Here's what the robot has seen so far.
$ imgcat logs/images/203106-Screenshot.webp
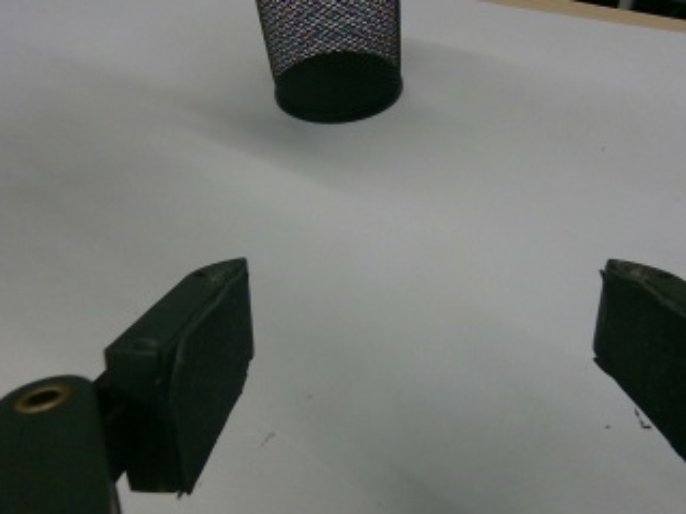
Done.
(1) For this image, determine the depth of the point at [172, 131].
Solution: 0.29 meters
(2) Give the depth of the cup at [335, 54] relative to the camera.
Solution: 0.25 meters
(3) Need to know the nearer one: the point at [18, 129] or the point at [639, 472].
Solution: the point at [639, 472]
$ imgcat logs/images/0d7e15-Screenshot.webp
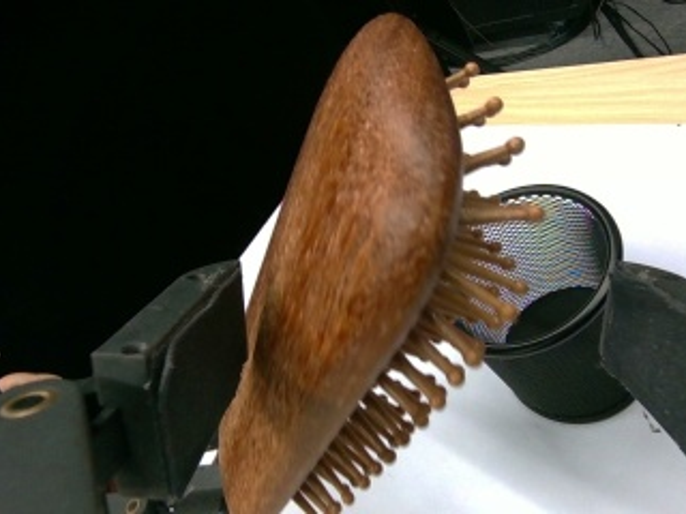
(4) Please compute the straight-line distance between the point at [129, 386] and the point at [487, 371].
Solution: 0.26 meters
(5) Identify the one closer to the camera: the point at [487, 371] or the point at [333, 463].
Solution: the point at [333, 463]
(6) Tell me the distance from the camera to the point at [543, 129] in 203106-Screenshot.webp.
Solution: 0.26 meters
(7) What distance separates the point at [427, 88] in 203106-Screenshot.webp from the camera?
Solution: 0.30 meters
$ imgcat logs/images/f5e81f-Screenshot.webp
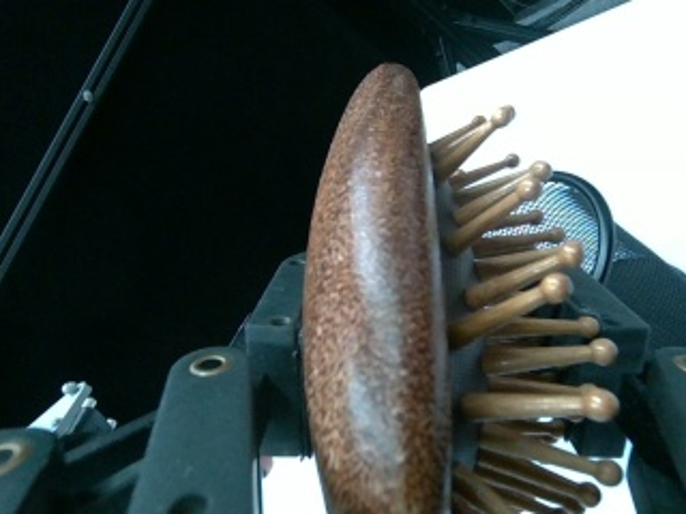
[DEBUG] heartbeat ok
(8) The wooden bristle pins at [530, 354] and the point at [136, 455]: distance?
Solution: 0.06 meters
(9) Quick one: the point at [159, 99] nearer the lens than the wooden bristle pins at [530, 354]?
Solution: no
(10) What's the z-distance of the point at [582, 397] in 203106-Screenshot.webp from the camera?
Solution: 0.15 meters
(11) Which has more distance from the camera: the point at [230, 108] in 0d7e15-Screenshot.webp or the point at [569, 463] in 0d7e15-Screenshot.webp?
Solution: the point at [230, 108] in 0d7e15-Screenshot.webp
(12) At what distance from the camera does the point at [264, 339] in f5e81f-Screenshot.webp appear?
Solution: 0.08 meters
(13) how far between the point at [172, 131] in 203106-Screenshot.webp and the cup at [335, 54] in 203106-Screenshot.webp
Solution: 0.11 meters
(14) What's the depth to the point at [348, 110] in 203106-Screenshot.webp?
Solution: 0.28 meters
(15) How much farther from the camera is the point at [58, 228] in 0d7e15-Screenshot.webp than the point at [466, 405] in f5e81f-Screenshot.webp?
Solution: 1.05 meters
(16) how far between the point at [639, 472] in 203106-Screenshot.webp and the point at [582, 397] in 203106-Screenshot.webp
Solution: 0.03 meters
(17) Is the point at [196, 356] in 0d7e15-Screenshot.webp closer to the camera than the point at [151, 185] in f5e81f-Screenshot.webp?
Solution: yes
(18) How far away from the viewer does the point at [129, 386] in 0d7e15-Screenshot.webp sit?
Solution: 0.06 meters
